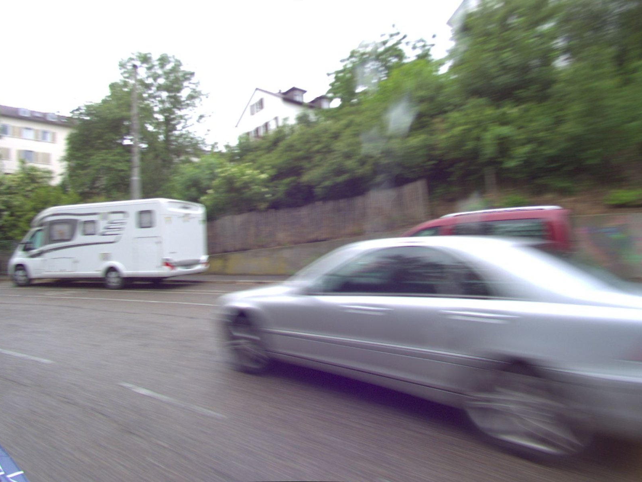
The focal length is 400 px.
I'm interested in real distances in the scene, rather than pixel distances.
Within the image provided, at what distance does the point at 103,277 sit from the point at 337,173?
9.05 metres

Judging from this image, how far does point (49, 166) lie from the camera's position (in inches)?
1940

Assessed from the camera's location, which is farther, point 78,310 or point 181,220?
point 181,220

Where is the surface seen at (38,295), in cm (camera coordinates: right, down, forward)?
(-877, 165, 1198)

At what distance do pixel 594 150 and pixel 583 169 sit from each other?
971 millimetres

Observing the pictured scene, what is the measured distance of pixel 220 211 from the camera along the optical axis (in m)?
17.5

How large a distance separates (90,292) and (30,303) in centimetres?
283

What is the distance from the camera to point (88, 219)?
1257cm

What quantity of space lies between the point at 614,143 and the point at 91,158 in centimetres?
3804

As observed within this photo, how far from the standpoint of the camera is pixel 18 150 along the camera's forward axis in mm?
47216

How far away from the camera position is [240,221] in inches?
666

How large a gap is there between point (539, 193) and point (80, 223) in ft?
47.8

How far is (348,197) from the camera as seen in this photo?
16039 mm

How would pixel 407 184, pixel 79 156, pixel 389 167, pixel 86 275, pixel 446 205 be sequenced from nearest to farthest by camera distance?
1. pixel 86 275
2. pixel 446 205
3. pixel 389 167
4. pixel 407 184
5. pixel 79 156

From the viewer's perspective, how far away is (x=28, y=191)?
21234 millimetres

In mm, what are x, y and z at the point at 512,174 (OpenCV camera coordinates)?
(6015, -2026, 12971)

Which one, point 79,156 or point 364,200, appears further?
point 79,156

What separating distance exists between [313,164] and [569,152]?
9606 mm

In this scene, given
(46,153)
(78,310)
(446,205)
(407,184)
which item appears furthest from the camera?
(46,153)

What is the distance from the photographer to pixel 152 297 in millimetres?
11249

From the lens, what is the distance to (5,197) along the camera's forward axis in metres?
19.4

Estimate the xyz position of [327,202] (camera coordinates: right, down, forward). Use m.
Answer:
(0.29, -1.80, 19.18)

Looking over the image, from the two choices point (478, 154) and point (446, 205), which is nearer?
point (478, 154)
